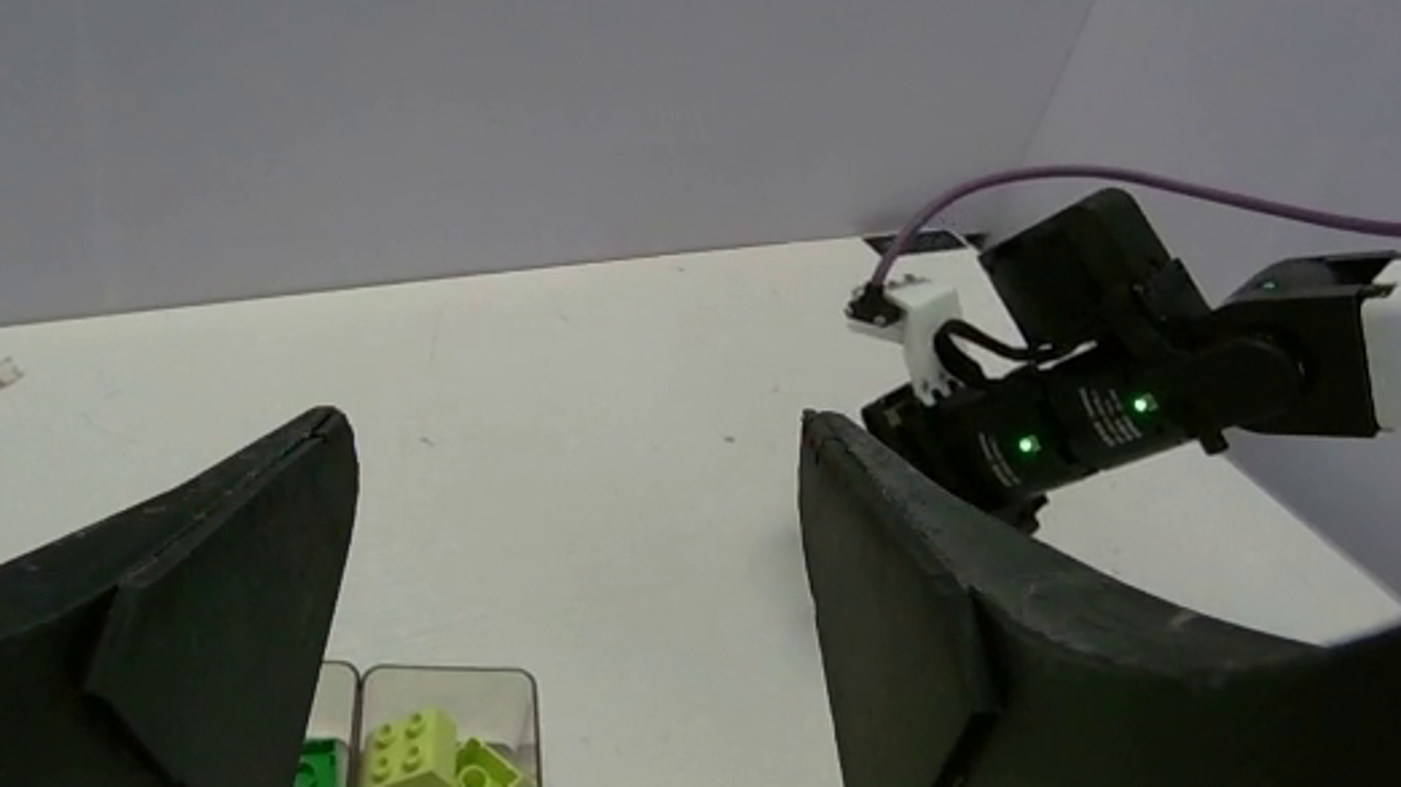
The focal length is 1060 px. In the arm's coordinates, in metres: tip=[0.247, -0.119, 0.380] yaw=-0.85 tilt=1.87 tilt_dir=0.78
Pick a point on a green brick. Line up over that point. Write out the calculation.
Green brick: pixel (406, 769)
Spot straight below the gripper: below the picture
Offset right in the picture ≈ -0.023 m
Offset up in the picture ≈ 0.154 m
Picture right, in the arm's axes = (cos(yaw), sin(yaw)) = (cos(-0.85), sin(-0.85)) = (0.660, -0.751)
Picture up, in the arm's axes = (-sin(yaw), cos(yaw)) = (0.751, 0.660)
Move = offset right · picture right + offset up · picture up = -0.023 · (0.660, -0.751) + 0.154 · (0.751, 0.660) = (0.100, 0.119) m
Target = tip + move = (0.247, -0.119) + (0.100, 0.119) = (0.347, 0.000) m
Distance to move = √(0.100² + 0.119²) = 0.155 m
Lined up to begin with (within 0.02 m)? 0.155 ≥ 0.02, so no
